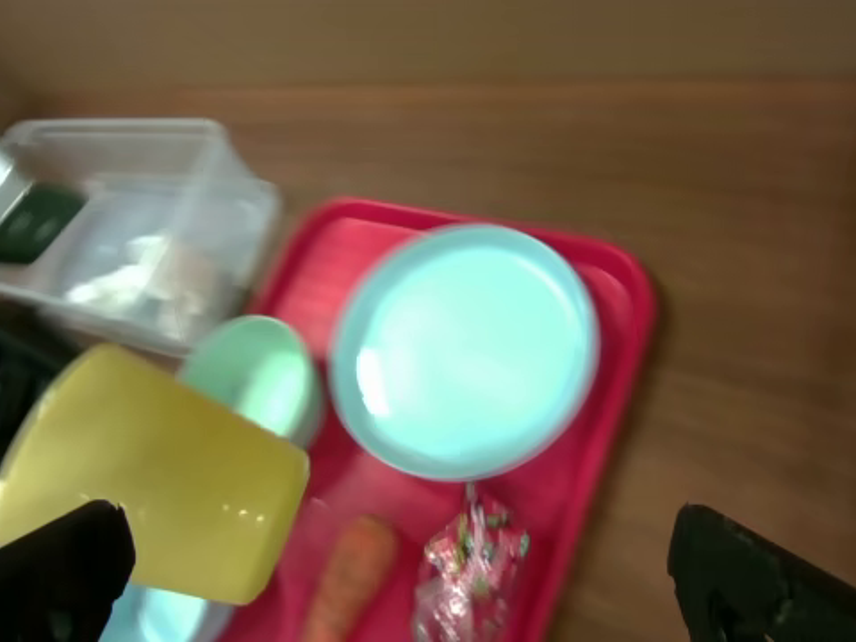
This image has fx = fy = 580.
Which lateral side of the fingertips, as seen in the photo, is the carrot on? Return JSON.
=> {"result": "left"}
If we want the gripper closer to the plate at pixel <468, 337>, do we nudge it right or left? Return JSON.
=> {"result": "right"}
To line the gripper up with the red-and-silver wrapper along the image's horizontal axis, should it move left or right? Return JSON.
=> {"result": "right"}
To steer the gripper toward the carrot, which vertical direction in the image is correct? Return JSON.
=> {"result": "down"}
